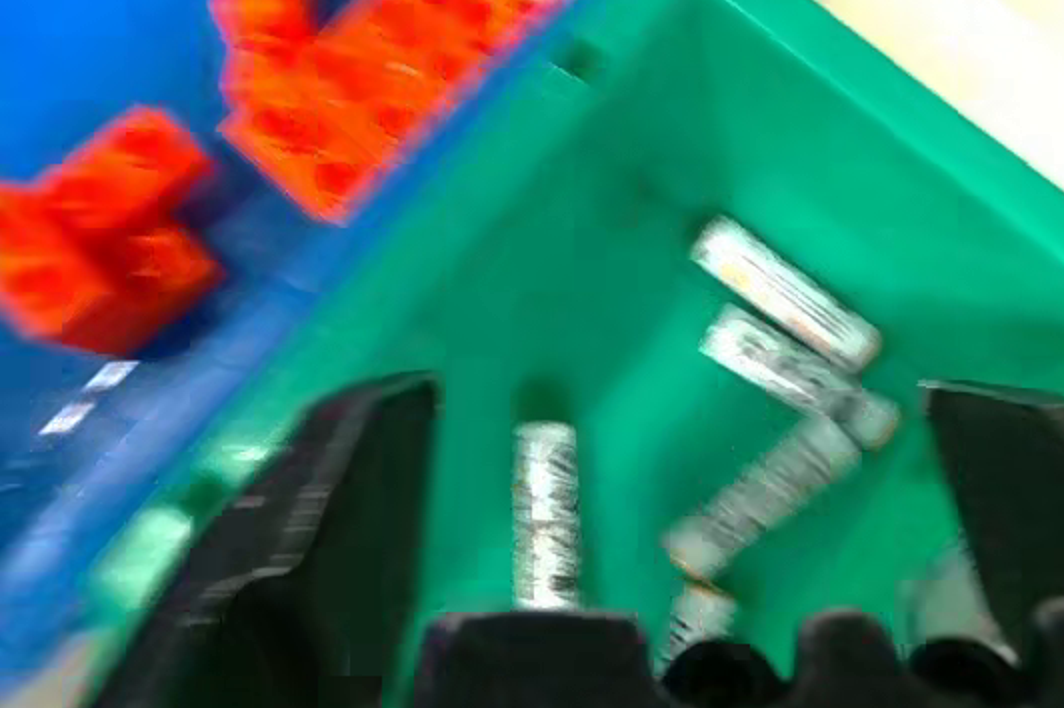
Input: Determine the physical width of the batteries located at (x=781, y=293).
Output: About 1.5 cm, judging by the image.
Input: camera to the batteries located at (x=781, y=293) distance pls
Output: The depth is 20.0 cm.
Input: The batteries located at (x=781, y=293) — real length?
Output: It's about 5.5 cm long.
